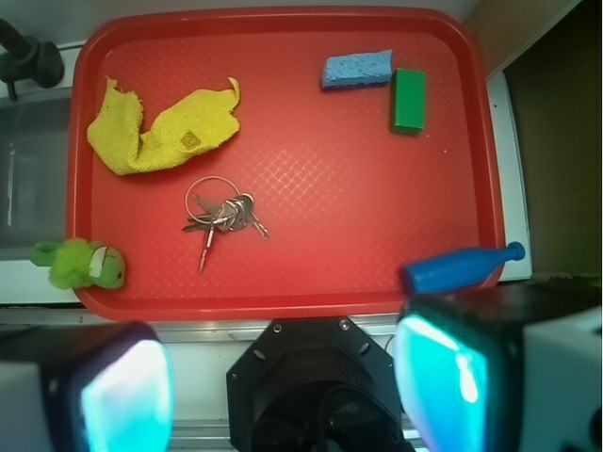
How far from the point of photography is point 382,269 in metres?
0.30

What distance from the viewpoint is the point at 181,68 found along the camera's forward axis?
0.31 meters

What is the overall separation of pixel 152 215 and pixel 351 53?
0.26m

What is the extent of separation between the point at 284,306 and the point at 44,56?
344 millimetres

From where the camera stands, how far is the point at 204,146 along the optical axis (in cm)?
28.5

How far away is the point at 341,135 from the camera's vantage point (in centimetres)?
30.5

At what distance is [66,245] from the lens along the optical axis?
0.854 ft

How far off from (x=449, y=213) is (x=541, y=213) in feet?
0.31

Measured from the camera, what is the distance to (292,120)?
1.002 ft

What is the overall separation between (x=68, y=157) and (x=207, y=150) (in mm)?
136

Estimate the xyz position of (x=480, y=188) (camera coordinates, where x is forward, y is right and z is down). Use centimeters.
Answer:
(29.7, 19.1, -4.1)

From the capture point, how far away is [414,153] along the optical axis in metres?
0.30

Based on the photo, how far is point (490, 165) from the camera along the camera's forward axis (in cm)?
28.9

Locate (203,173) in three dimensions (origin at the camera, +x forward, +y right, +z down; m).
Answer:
(0.299, -0.080, -0.055)

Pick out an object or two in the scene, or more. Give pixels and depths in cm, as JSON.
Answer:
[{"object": "tray", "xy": [283, 301], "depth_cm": 28.4}]
